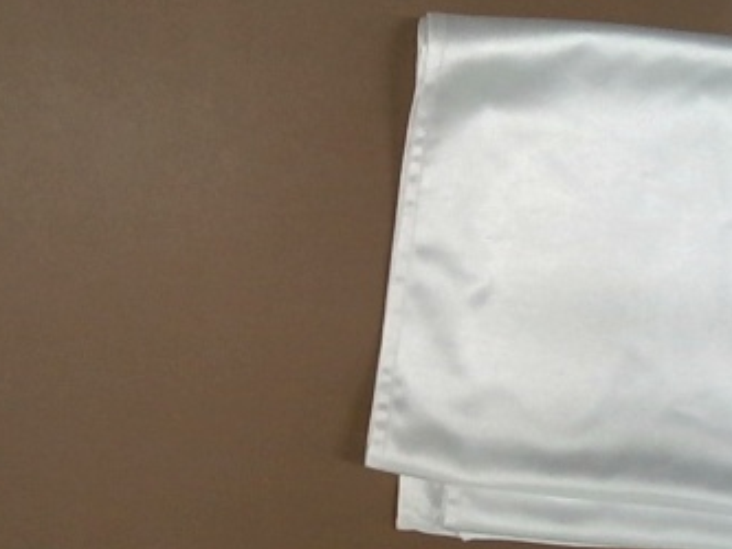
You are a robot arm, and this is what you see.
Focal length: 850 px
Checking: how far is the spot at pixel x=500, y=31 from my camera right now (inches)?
Around 21.9 in.

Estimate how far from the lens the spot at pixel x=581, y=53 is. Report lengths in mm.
Around 564 mm.

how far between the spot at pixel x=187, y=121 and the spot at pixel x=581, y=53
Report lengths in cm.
Around 26.7 cm.

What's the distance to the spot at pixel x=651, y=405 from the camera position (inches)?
Around 23.3 in.

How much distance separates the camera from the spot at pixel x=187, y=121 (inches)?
Around 22.7 in.

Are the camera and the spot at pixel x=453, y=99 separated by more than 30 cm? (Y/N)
Y.

